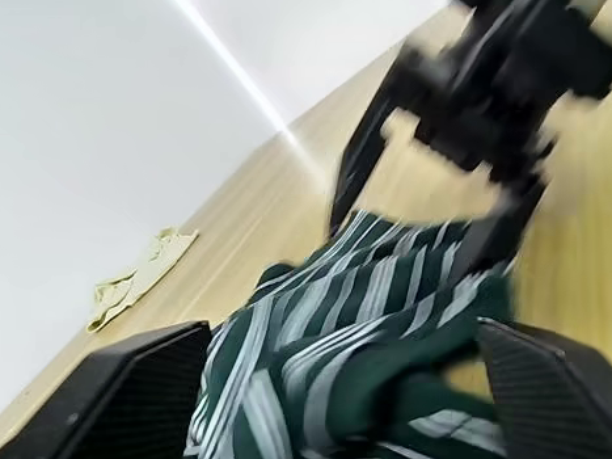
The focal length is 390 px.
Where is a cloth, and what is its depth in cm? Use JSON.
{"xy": [117, 293], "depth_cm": 67.0}
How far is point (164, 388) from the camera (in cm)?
7.8
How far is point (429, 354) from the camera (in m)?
0.18
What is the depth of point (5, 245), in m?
0.61
